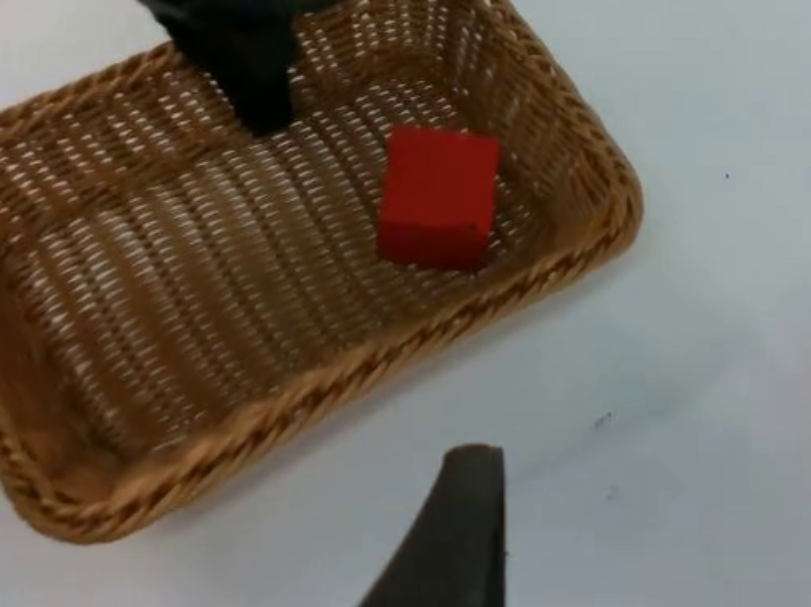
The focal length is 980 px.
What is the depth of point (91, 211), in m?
0.528
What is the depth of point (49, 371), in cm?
47.5
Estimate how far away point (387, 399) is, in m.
0.495
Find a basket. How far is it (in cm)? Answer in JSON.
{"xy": [186, 298], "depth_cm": 50.7}
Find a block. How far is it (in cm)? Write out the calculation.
Position in the image: (437, 186)
Opposite edges: (429, 265), (447, 132)
Span in the image = √((447 - 429)² + (265 - 132)²) = 134 px
Actual span ≈ 7.0 cm
Depth = focal length · actual span / span in the image = 980 · 7.0 / 134 = 51.2 cm
